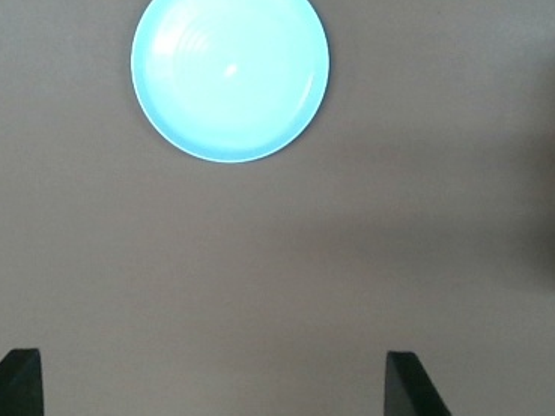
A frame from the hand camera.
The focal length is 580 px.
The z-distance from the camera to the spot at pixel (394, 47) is 0.558 meters.
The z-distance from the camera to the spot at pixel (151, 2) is 0.532 meters.
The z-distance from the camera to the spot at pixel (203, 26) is 0.541 meters.
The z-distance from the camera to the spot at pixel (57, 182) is 0.577 meters.
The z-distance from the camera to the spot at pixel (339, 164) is 0.581 meters.
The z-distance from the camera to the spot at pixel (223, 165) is 0.578 meters.
